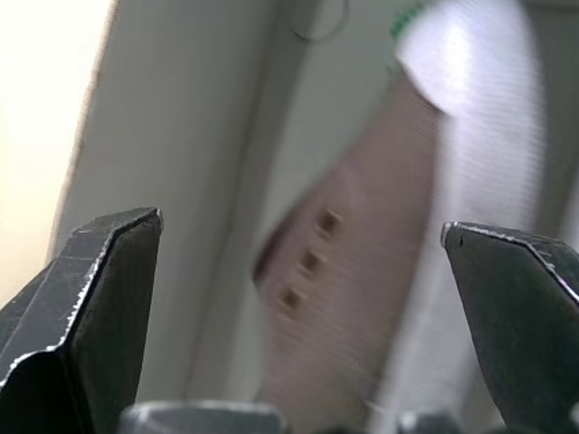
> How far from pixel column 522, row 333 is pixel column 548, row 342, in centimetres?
roughly 0.6 cm
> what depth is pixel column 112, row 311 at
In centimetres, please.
roughly 7.0 cm
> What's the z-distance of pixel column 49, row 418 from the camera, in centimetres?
roughly 6.0 cm
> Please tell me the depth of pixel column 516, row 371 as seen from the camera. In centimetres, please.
roughly 8.2 cm
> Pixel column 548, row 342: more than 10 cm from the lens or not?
no
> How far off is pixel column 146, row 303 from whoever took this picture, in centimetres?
roughly 8.9 cm
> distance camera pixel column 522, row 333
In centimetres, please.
roughly 8.0 cm
